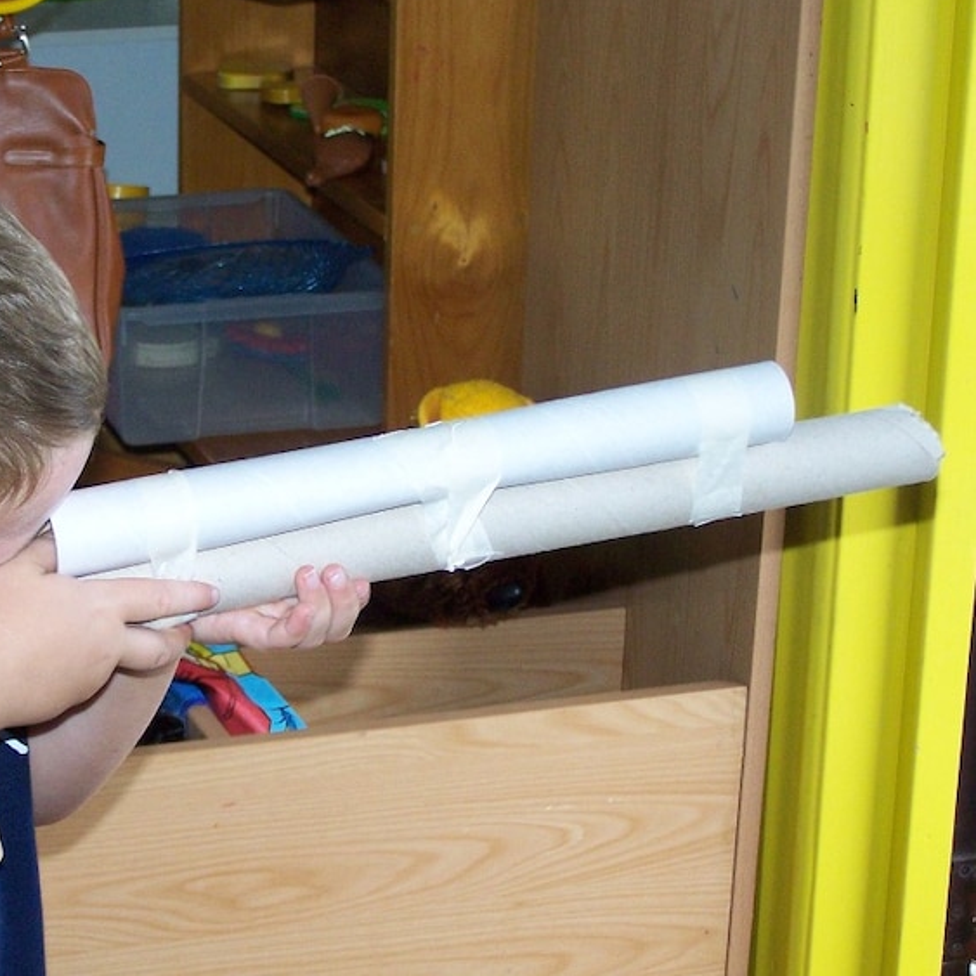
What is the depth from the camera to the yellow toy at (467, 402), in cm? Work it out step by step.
Opposite edges: (416, 418), (530, 398)
Physical size across the line of sight ≈ 8.1 cm
Apparent size = √((530 - 416)² + (418 - 398)²) = 116 px
Focal length ≈ 3540 px
Depth = focal length × physical size / apparent size = 3540 × 8.1 / 116 = 247.2 cm
